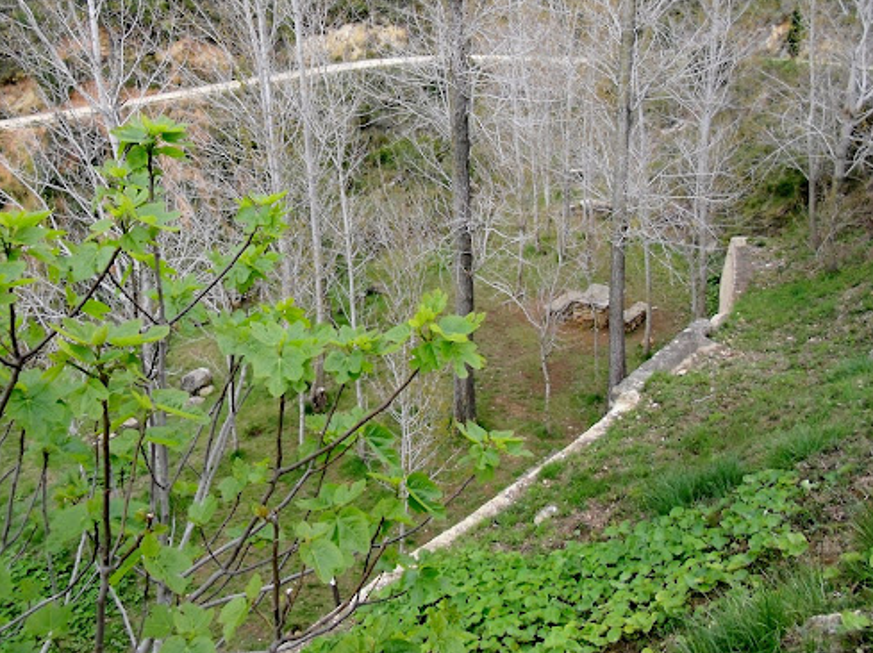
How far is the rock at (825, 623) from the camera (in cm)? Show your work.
Endpoints: (803, 627), (842, 621)
True span ~ 15.1 cm
Span in pixels = sqrt((842 - 803)**2 + (627 - 621)**2) = 39 px
Focal length ~ 630 px
Depth = focal length * true span / span in pixels = 630 * 15.1 / 39 = 243.9 cm
